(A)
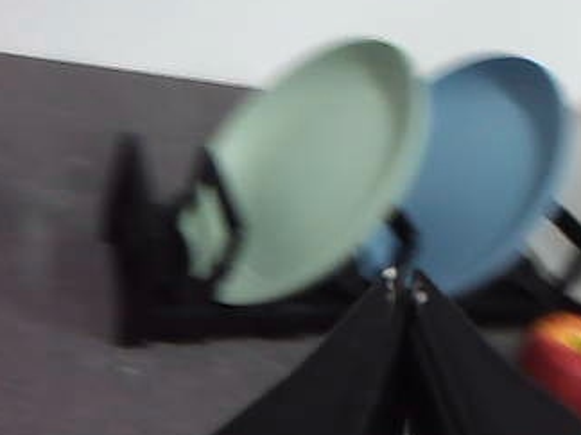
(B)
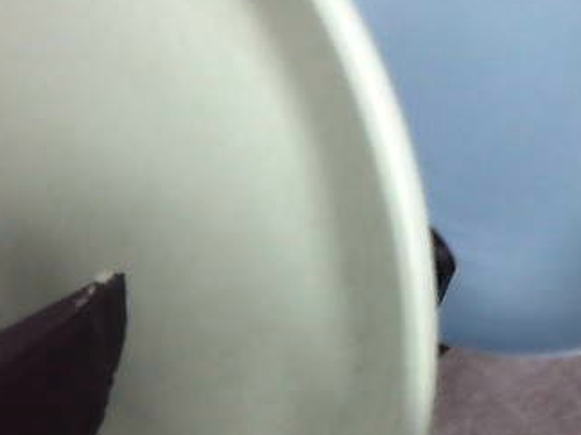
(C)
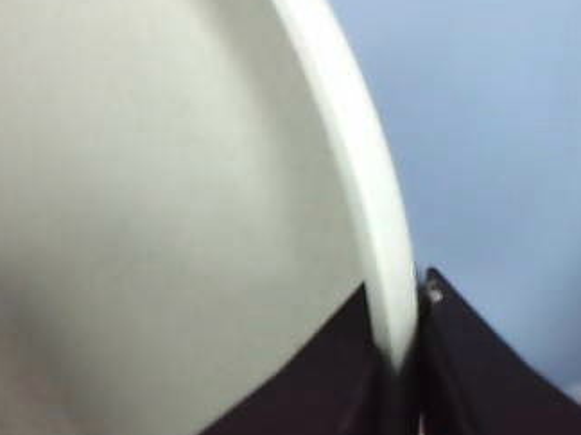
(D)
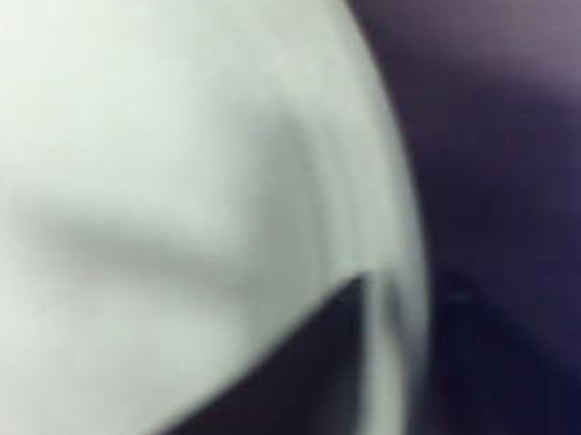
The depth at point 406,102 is 0.14 metres.
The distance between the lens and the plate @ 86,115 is 0.17 metres.
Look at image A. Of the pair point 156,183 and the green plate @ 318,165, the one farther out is point 156,183.
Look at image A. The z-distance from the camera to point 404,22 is 0.90 metres.
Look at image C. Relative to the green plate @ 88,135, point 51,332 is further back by 0.03 metres.
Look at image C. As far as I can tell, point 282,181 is 0.15 metres from the camera.
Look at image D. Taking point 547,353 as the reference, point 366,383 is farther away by 0.02 metres.
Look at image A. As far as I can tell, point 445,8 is 0.90 metres from the camera.
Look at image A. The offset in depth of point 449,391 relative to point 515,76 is -0.48 metres.
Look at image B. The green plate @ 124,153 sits 0.20 metres from the camera.
